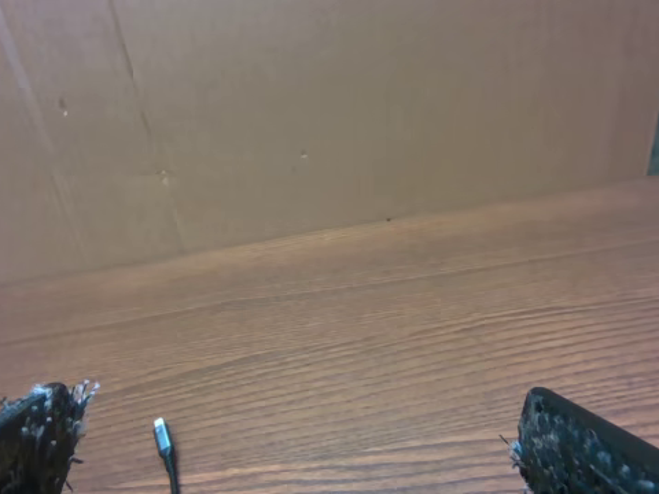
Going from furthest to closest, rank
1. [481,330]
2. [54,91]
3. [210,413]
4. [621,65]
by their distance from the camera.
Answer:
[621,65] > [54,91] > [481,330] > [210,413]

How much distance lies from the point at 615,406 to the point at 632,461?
29.2 cm

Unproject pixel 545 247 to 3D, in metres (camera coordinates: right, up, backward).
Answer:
(0.242, -0.001, -0.511)

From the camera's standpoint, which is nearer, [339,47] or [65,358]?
[65,358]

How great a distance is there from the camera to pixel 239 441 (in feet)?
1.056

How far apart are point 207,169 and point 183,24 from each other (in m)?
0.179

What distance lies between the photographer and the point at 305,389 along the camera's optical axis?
0.361 meters

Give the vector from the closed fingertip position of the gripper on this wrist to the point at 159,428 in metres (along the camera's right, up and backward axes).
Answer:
(-0.120, -0.101, -0.229)

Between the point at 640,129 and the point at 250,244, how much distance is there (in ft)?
1.823

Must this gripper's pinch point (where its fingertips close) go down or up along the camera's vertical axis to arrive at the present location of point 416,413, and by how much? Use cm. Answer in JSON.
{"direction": "down", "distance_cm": 8.6}

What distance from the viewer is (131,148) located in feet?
1.886

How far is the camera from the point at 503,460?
0.283 m

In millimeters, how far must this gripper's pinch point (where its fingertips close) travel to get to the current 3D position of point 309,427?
251

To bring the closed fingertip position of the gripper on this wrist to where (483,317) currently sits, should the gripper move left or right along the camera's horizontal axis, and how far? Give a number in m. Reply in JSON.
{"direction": "right", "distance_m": 0.146}

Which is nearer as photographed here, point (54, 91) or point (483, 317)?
point (483, 317)

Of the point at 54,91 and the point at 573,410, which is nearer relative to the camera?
the point at 573,410

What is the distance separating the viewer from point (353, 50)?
54.9 cm

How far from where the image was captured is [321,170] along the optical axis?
0.609 metres

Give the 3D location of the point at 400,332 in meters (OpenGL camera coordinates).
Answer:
(0.064, -0.078, -0.409)

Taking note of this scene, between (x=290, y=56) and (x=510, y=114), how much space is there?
0.297m

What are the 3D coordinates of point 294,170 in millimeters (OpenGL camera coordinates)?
(-48, 104, -605)

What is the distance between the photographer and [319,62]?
55.2cm

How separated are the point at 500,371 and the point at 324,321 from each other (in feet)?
0.541

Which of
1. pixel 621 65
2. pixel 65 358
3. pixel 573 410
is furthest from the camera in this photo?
pixel 621 65

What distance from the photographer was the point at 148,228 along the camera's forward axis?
621 millimetres

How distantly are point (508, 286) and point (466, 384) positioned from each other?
14.7cm

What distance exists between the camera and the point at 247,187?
610mm
